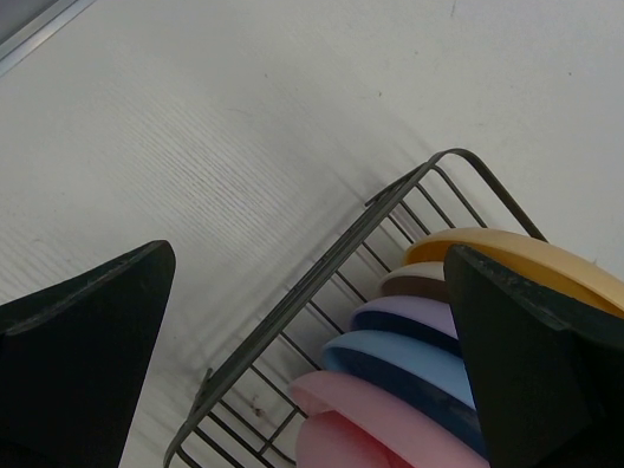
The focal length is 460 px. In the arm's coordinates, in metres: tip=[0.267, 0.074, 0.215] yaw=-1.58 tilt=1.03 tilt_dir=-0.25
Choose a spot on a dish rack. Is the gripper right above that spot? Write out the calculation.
Dish rack: at (240, 427)
Spot straight below the gripper: (216, 244)
Gap right in the image ≈ 0.020 m
Gap up in the image ≈ -0.130 m
Image right, in the arm's axes = (cos(yaw), sin(yaw)) = (cos(-1.58), sin(-1.58)) = (-0.009, -1.000)
Image up, in the arm's axes = (-sin(yaw), cos(yaw)) = (1.000, -0.009)
Move = gap right · image right + gap up · image up = 0.020 · (-0.009, -1.000) + (-0.130) · (1.000, -0.009) = (-0.130, -0.019) m
Goal = tip + move = (0.267, 0.074) + (-0.130, -0.019) = (0.137, 0.055) m
Length of the move = √((-0.130)² + (-0.019)²) = 0.131 m
Lined up (within 0.02 m)? 0.131 ≥ 0.02, so no
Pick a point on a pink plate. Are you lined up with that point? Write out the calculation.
Pink plate: at (400, 427)
Spot straight below the gripper: (216, 244)
Gap right in the image ≈ 0.061 m
Gap up in the image ≈ -0.080 m
Image right, in the arm's axes = (cos(yaw), sin(yaw)) = (cos(-1.58), sin(-1.58)) = (-0.009, -1.000)
Image up, in the arm's axes = (-sin(yaw), cos(yaw)) = (1.000, -0.009)
Move = gap right · image right + gap up · image up = 0.061 · (-0.009, -1.000) + (-0.080) · (1.000, -0.009) = (-0.081, -0.060) m
Goal = tip + move = (0.267, 0.074) + (-0.081, -0.060) = (0.186, 0.014) m
Length of the move = √((-0.081)² + (-0.060)²) = 0.101 m
Lined up (within 0.02 m)? 0.101 ≥ 0.02, so no
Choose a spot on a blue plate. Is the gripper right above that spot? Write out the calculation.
Blue plate: at (427, 376)
Spot straight below the gripper: (216, 244)
Gap right in the image ≈ 0.075 m
Gap up in the image ≈ -0.058 m
Image right, in the arm's axes = (cos(yaw), sin(yaw)) = (cos(-1.58), sin(-1.58)) = (-0.009, -1.000)
Image up, in the arm's axes = (-sin(yaw), cos(yaw)) = (1.000, -0.009)
Move = gap right · image right + gap up · image up = 0.075 · (-0.009, -1.000) + (-0.058) · (1.000, -0.009) = (-0.059, -0.074) m
Goal = tip + move = (0.267, 0.074) + (-0.059, -0.074) = (0.208, 0.000) m
Length of the move = √((-0.059)² + (-0.074)²) = 0.095 m
Lined up (within 0.02 m)? 0.095 ≥ 0.02, so no
